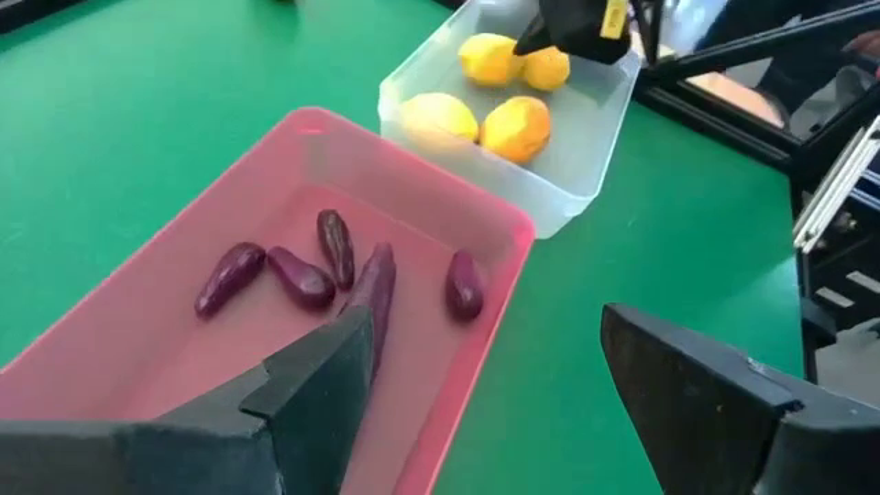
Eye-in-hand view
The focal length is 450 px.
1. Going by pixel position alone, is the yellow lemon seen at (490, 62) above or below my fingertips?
above
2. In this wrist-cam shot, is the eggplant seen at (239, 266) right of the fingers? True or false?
false
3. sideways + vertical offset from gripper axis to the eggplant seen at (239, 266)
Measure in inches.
left by 6 inches / down by 2 inches
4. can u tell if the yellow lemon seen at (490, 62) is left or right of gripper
right
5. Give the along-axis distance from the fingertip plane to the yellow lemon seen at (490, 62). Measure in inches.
16 inches
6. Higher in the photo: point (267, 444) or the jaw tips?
the jaw tips
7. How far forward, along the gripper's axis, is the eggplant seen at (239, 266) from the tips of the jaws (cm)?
17 centimetres
